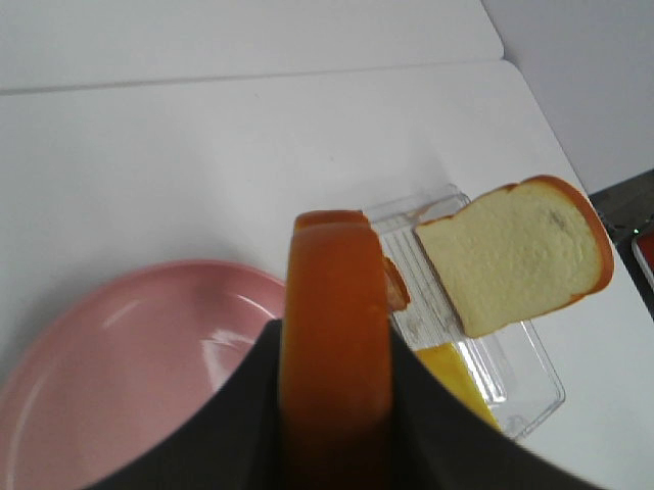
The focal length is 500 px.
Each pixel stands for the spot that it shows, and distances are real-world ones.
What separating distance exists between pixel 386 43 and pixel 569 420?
41.0 centimetres

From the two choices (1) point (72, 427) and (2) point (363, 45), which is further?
(2) point (363, 45)

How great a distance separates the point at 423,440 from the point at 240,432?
1.02 inches

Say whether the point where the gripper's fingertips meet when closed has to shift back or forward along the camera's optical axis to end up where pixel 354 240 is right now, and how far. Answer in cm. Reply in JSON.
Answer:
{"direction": "back", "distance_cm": 2.6}

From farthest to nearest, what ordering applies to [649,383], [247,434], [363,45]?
[649,383] → [363,45] → [247,434]

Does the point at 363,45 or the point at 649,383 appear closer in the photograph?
the point at 363,45

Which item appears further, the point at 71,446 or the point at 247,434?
the point at 71,446

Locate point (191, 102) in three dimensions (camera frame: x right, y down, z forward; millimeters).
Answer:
(-100, -90, 380)

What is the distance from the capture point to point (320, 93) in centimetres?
45.5

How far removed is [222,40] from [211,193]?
0.143 m

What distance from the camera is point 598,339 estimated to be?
1.772 feet

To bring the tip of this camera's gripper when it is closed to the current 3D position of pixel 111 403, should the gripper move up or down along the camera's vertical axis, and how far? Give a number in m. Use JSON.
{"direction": "down", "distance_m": 0.066}

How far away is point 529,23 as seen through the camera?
642 mm

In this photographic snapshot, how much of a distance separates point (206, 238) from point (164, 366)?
0.090 metres

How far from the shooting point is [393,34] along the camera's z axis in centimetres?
54.7

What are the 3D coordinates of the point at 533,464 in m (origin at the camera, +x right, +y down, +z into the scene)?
(0.026, 0.030, 0.064)

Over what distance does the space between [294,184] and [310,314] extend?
32.0 centimetres

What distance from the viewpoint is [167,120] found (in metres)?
0.364

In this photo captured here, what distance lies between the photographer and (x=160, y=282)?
0.296 m

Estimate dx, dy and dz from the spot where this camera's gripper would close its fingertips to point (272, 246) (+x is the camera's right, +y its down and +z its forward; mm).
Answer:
(-39, -14, 249)

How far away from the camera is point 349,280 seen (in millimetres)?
89

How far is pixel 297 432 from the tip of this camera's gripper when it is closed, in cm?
4.1

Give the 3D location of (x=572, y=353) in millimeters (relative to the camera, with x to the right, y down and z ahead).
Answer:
(248, 131, 509)

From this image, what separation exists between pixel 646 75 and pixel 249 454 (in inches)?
25.40

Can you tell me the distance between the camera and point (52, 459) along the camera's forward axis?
249 millimetres

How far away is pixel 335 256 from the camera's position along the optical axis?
92mm

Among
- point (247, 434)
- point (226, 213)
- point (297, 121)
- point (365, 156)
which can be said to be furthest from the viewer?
point (365, 156)
